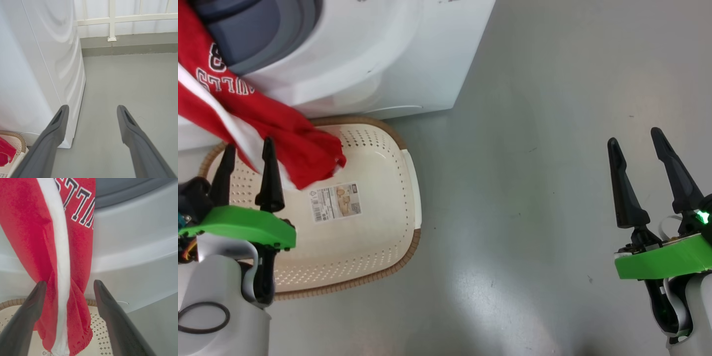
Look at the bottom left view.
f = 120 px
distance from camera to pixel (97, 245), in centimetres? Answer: Maybe 17.0 cm.
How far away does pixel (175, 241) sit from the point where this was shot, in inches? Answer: About 6.2 in.
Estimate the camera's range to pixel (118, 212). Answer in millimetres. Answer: Pixel (118, 212) sits about 136 mm away.
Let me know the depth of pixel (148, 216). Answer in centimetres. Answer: Its depth is about 13.9 cm.
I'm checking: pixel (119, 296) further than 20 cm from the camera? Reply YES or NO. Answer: YES.
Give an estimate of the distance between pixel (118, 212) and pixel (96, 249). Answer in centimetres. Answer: The distance is about 5.5 cm.
